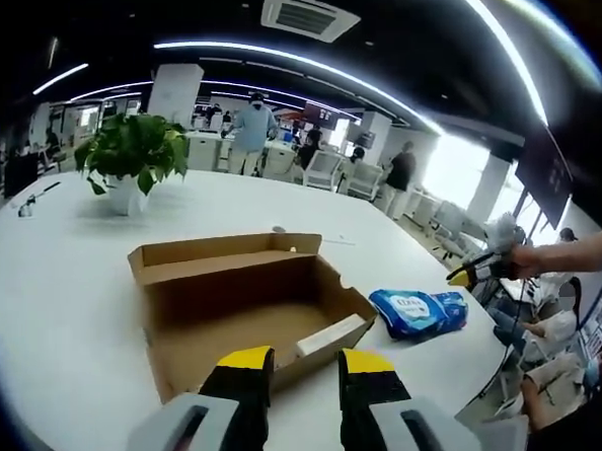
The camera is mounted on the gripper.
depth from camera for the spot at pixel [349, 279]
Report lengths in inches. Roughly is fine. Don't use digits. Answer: nineteen inches
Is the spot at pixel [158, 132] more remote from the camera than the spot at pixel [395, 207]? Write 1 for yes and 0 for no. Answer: 0
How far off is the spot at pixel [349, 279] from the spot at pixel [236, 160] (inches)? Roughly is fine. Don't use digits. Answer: one hundred three inches
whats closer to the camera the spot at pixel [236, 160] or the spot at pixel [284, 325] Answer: the spot at pixel [284, 325]
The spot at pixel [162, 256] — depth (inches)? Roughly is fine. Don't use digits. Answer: thirteen inches
